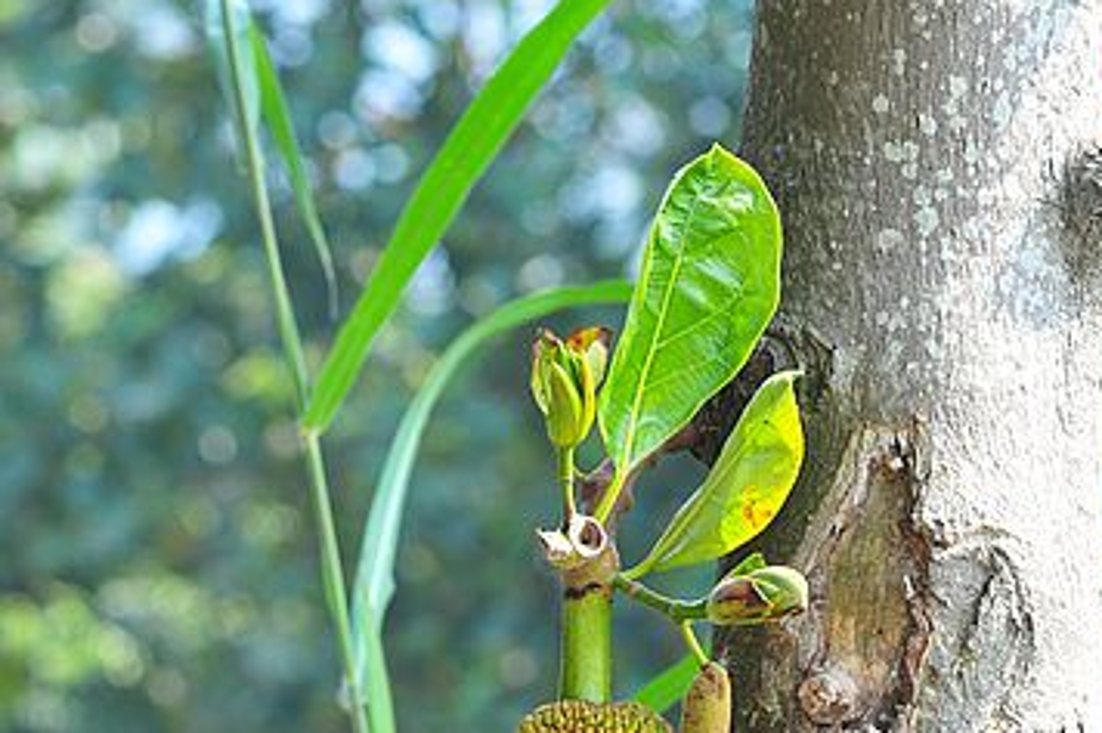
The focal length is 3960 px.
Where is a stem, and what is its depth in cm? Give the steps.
Location: (586, 641)
Endpoints: (583, 700), (589, 582)
Size in pixels = sqrt((589 - 583)**2 + (700 - 582)**2) = 118 px
Physical size ~ 6.7 cm
Depth = focal length * physical size / size in pixels = 3960 * 6.7 / 118 = 224.8 cm
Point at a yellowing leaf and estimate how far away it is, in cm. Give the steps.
Location: (738, 484)
Endpoints: (633, 579), (797, 372)
Size in pixels = sqrt((797 - 633)**2 + (579 - 372)**2) = 264 px
Physical size ~ 14.9 cm
Depth = focal length * physical size / size in pixels = 3960 * 14.9 / 264 = 223.5 cm
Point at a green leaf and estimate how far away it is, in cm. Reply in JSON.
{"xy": [465, 168], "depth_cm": 256.4}
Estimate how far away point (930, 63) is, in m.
2.298
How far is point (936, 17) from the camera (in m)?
2.302
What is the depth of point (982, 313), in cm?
228.5
